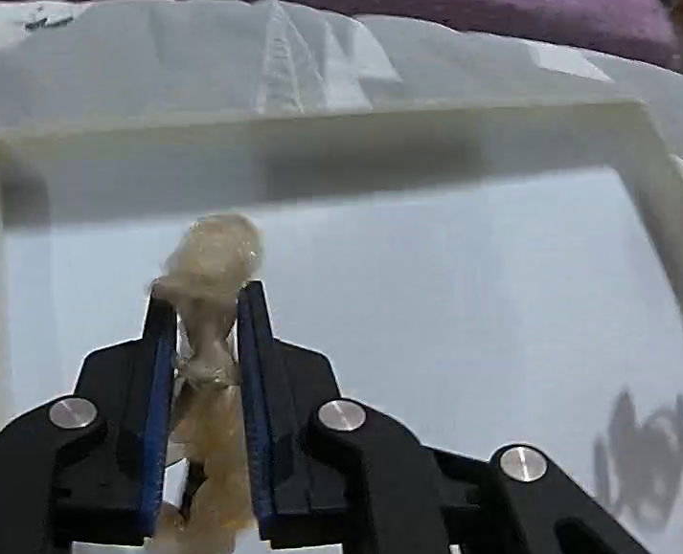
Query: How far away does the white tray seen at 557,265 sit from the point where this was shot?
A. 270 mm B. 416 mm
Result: A.
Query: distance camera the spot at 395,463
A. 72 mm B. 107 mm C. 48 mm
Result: A.
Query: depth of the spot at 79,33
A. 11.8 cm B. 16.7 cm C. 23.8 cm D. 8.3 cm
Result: C.
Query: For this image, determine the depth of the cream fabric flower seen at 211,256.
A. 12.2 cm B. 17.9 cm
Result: A.
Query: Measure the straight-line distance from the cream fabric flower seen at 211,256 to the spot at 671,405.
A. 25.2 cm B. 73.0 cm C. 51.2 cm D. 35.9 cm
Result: A.
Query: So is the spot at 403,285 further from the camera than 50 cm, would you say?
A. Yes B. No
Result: B.
